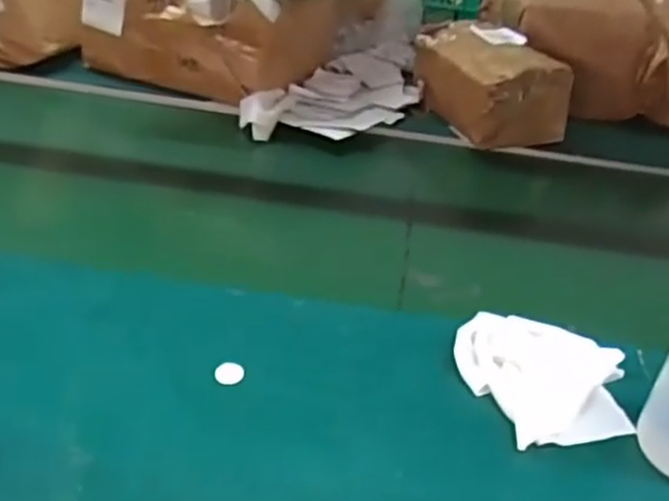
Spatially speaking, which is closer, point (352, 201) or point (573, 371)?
point (573, 371)

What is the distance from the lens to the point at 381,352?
0.58 metres

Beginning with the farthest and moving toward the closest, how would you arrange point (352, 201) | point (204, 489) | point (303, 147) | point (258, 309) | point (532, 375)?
point (352, 201) > point (303, 147) > point (258, 309) > point (532, 375) > point (204, 489)

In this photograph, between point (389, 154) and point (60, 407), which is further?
point (389, 154)

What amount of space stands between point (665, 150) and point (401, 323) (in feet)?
2.23

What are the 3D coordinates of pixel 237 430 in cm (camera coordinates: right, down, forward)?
(-6.8, 12.8, 51.1)

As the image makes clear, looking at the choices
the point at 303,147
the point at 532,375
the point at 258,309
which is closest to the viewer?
the point at 532,375

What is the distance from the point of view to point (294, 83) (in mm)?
1013

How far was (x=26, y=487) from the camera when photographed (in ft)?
1.52

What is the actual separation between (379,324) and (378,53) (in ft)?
2.18

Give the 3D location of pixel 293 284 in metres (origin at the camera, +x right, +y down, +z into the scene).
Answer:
(-0.065, 0.054, 1.139)

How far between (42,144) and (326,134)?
463 millimetres

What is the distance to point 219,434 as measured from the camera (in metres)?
0.51

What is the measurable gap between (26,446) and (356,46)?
85.3 centimetres

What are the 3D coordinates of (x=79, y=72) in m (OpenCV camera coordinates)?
(-0.352, -0.246, 1.018)

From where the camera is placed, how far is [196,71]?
94.7cm

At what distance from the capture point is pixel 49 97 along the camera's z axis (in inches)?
42.17

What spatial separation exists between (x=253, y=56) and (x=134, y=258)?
0.40 m

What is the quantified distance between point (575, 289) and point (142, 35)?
0.65m

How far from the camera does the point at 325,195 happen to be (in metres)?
1.10

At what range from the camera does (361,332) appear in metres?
0.60

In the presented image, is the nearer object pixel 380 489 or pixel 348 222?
pixel 380 489

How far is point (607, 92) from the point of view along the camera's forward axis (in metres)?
1.04
